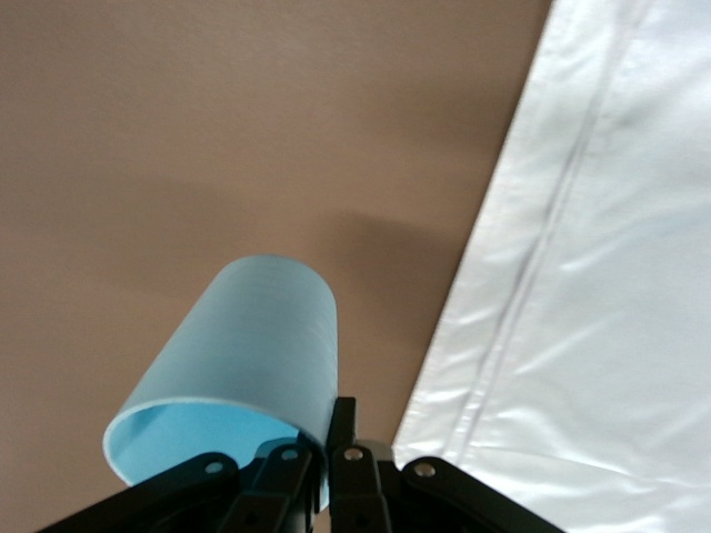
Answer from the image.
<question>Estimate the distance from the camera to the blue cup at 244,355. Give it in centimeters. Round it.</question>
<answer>13</answer>
